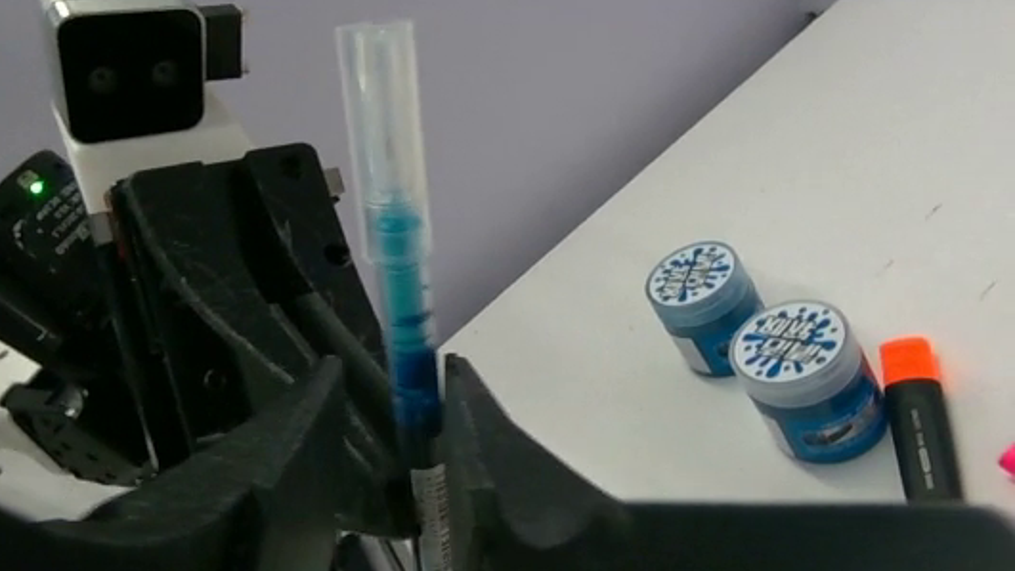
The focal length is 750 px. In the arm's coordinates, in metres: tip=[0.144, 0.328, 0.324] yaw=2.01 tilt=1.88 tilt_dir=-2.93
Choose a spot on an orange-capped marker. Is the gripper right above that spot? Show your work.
Orange-capped marker: pixel (920, 409)
Spot straight below the gripper: below the picture
Error right in the picture ≈ 0.129 m
Error up in the picture ≈ 0.194 m
Picture right, in the arm's axes = (cos(yaw), sin(yaw)) = (cos(2.01), sin(2.01)) = (-0.425, 0.905)
Picture up, in the arm's axes = (-sin(yaw), cos(yaw)) = (-0.905, -0.425)
Move = error right * picture right + error up * picture up = 0.129 * (-0.425, 0.905) + 0.194 * (-0.905, -0.425) = (-0.230, 0.034) m
New position = tip + move = (0.144, 0.328) + (-0.230, 0.034) = (-0.086, 0.362) m
Distance to move = sqrt((-0.230)^2 + 0.034^2) = 0.232 m
Lined up (within 0.02 m)? 0.232 >= 0.02, so no
